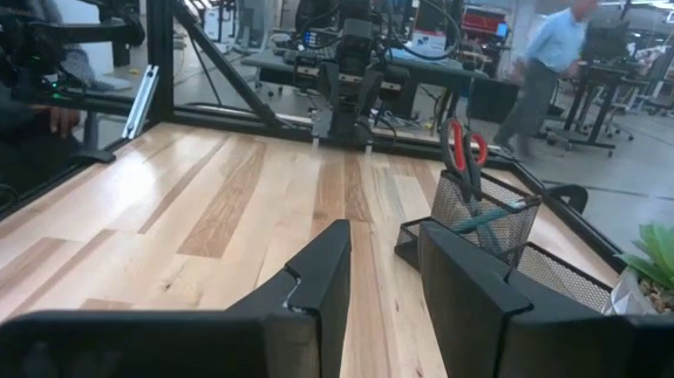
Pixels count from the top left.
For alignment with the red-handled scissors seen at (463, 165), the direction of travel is right.
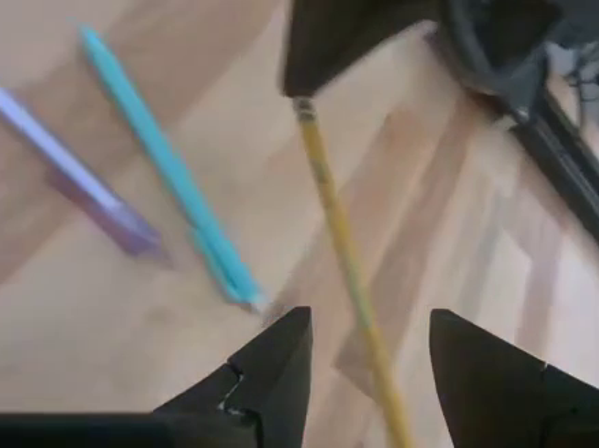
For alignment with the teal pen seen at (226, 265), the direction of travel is left.
